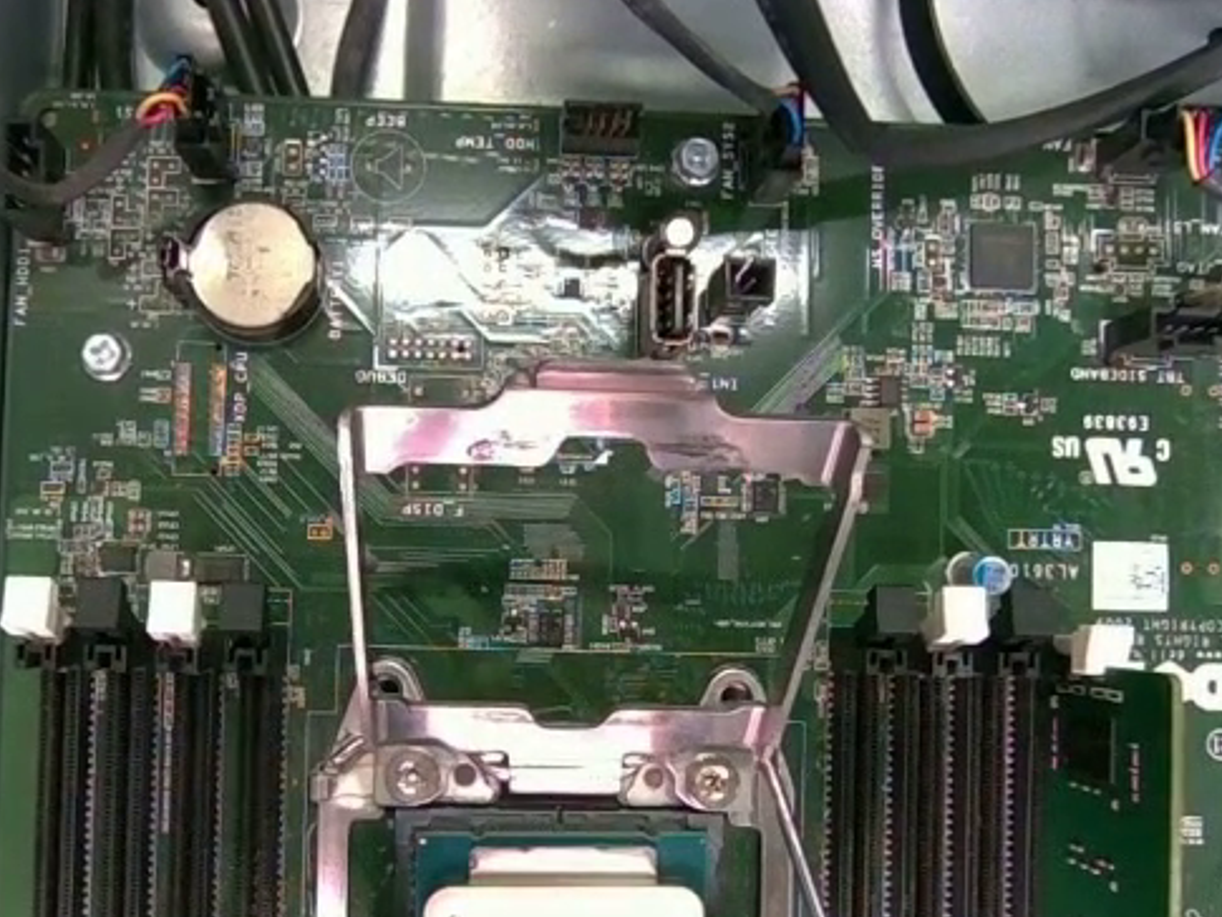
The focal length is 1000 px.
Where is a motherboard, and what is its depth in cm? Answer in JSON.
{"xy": [1054, 779], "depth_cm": 15.3}
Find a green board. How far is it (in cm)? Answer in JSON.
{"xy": [578, 588], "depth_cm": 16.1}
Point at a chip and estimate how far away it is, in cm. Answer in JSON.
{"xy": [1004, 263], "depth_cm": 16.5}
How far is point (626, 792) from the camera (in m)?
0.155
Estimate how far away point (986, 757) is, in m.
0.158
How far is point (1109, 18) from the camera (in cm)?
18.0
